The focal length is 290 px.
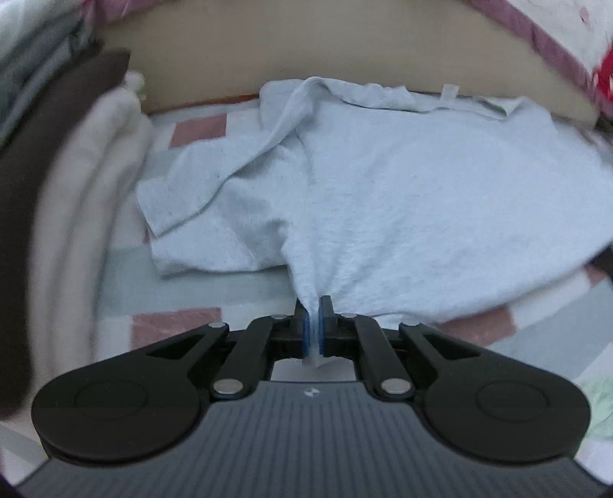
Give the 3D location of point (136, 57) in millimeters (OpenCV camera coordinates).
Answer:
(-236, -257, 260)

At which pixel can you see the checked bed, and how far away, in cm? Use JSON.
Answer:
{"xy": [127, 276], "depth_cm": 20.6}

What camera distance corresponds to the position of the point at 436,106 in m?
0.351

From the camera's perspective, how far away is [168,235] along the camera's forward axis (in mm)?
216

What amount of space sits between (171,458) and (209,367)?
0.041 metres

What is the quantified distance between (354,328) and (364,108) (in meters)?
0.297

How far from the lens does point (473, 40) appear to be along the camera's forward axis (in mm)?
315

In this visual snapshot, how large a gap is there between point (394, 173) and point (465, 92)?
1.077 feet

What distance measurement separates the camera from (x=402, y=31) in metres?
0.307

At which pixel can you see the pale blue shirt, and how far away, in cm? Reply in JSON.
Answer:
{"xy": [402, 199], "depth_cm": 23.4}

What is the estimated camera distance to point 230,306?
0.644 ft

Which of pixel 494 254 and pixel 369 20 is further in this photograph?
pixel 369 20

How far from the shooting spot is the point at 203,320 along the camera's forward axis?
0.621 feet

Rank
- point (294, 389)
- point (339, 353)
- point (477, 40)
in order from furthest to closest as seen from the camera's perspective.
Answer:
point (477, 40), point (339, 353), point (294, 389)

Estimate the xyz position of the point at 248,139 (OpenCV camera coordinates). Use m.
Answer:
(-0.064, -0.111, 0.266)

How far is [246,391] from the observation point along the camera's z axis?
0.061 meters

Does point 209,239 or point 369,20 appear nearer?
point 209,239

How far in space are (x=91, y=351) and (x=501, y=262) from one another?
1.098 feet

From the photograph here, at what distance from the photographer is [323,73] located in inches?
13.98
